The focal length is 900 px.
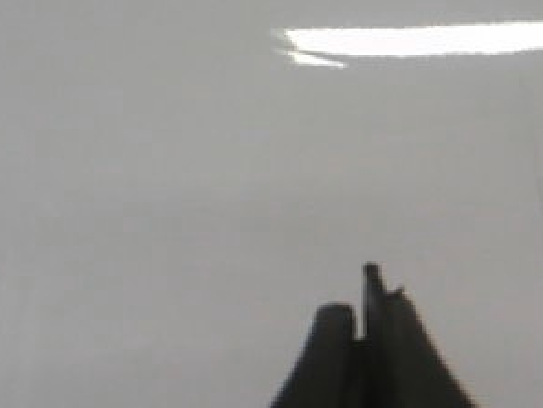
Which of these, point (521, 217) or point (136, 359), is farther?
point (136, 359)

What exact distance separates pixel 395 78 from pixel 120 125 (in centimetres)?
10.6

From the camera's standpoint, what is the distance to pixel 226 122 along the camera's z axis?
1.129 feet

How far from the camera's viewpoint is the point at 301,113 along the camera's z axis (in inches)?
13.40

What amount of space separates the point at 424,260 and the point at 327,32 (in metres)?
0.093

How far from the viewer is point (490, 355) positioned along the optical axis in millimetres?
339

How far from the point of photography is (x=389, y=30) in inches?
13.13

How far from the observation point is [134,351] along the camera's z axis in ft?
1.173

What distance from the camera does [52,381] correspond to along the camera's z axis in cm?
36.3

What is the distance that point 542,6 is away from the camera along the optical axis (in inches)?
12.82

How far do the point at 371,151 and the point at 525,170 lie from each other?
0.191 ft

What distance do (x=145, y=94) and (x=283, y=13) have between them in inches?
2.39

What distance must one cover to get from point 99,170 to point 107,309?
0.053 m

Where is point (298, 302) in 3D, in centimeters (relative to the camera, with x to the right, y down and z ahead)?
(1.0, 3.7, 34.7)

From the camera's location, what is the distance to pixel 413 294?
0.341 meters

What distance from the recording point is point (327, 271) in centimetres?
34.4

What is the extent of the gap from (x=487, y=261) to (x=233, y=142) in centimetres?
10.5

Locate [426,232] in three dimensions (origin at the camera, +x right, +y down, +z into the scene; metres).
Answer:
(0.058, 0.011, 0.338)

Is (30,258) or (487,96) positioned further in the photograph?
(30,258)

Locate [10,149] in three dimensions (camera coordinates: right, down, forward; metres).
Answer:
(-0.099, -0.021, 0.355)
